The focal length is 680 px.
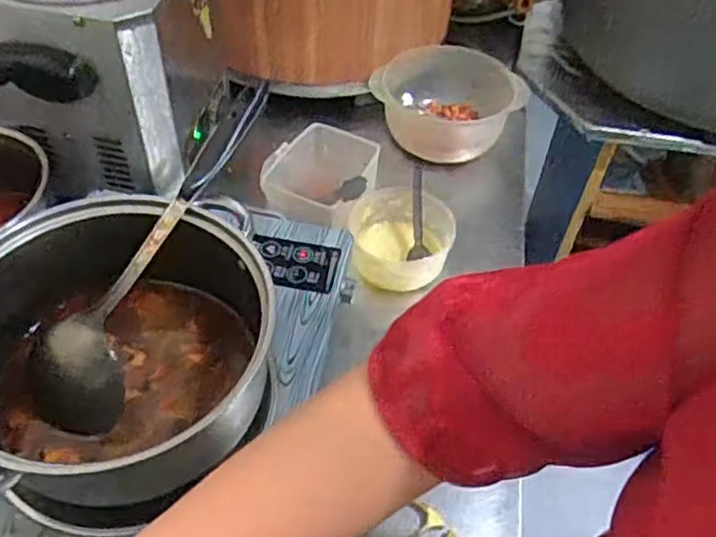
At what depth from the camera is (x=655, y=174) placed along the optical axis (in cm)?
110.5

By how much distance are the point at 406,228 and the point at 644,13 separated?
529 mm

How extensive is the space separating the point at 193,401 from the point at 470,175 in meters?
0.515

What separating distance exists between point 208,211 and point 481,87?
0.512 m

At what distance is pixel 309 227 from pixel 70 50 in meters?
0.271

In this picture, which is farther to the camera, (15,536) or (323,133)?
(323,133)

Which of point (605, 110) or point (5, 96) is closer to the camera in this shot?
point (5, 96)

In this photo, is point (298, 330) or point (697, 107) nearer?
point (298, 330)

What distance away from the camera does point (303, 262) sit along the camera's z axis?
0.666m

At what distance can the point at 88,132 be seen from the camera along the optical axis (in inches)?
28.00

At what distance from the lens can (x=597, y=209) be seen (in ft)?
3.483

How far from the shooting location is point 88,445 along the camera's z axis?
1.632ft

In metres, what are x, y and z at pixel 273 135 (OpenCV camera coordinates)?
(-0.115, -0.181, 0.940)

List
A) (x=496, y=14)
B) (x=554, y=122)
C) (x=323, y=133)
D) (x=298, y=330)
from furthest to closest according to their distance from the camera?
1. (x=496, y=14)
2. (x=554, y=122)
3. (x=323, y=133)
4. (x=298, y=330)

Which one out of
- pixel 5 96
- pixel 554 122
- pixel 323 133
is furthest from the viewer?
pixel 554 122

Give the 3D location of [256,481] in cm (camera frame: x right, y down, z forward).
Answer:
(-5.0, 10.6, 33.3)

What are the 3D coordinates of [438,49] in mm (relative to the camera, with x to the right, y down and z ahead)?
(105, -285, 900)

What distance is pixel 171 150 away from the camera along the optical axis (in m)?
0.750

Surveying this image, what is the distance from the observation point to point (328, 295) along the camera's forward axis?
63.8cm

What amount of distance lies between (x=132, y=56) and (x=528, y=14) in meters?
0.592

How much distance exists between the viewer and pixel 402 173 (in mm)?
858

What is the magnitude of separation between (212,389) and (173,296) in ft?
0.372

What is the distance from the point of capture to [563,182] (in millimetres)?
963
